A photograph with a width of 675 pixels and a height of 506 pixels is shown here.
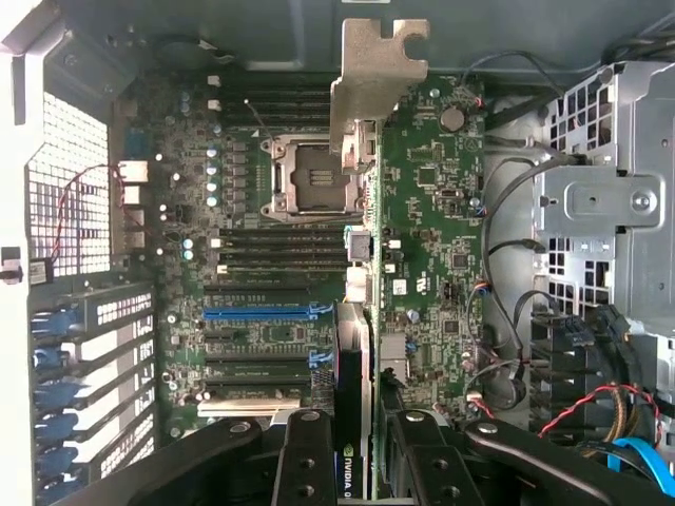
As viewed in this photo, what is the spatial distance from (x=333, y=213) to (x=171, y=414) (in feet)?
0.741

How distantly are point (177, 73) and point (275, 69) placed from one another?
0.083 meters

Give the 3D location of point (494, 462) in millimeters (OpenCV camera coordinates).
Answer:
(35, 46, 92)

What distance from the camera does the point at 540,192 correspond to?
28.5 cm

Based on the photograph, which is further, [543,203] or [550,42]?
[550,42]

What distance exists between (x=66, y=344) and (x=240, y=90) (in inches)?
9.22

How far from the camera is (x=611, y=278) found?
290mm

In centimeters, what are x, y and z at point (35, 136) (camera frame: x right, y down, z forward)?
(-16.0, -6.5, 21.8)

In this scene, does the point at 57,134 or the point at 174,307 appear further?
the point at 174,307

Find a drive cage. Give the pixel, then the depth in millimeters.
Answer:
[608,212], 285 millimeters

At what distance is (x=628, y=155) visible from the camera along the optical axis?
286 millimetres

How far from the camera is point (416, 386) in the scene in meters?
0.365

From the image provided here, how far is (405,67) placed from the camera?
0.107 m

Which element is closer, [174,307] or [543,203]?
[543,203]

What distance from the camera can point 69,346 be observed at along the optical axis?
0.246 m

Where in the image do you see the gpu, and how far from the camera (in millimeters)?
(352,348), 134 millimeters

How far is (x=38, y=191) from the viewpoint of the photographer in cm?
23.0

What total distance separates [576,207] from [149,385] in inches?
14.04

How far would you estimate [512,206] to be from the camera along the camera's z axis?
1.234 feet
